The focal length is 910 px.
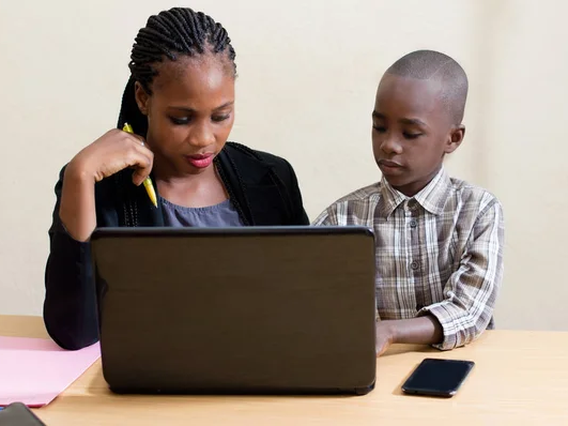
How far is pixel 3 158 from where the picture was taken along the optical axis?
2777 millimetres

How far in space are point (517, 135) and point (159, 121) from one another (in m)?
1.37

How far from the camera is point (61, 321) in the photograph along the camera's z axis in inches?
55.6

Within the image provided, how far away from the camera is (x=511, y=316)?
106 inches

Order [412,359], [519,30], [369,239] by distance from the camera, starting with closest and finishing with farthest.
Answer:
[369,239] → [412,359] → [519,30]

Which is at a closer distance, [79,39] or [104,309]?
[104,309]

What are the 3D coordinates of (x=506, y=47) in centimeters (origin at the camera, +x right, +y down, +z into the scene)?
(61, -45, 251)

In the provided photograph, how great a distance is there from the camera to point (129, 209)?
1.59 m

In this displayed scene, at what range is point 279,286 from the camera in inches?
44.0

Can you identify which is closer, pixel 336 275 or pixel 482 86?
pixel 336 275

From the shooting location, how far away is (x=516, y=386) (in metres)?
1.23

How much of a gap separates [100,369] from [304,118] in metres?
1.42

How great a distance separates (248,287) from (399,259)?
1.89 ft

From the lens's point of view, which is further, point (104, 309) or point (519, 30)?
point (519, 30)

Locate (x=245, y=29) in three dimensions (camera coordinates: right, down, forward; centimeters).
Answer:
(-11, -52, 259)

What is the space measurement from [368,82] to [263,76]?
0.98 feet

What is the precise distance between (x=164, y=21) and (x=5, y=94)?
1349mm

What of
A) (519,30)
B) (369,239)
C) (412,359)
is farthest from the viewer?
(519,30)

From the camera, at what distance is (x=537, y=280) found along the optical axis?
2654mm

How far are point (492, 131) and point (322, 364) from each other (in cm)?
157

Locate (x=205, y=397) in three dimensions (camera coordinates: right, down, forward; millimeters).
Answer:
(-102, 242, 1196)

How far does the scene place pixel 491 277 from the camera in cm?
150

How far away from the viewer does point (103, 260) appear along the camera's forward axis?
3.73 ft
